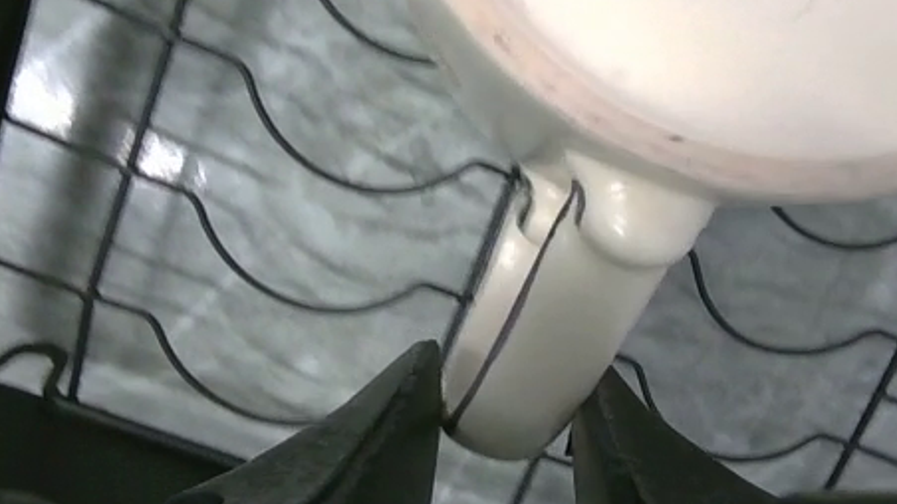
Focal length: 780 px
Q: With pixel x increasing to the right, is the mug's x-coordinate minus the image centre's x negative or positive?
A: positive
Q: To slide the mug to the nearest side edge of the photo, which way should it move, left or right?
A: right
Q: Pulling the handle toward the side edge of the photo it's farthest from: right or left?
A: left
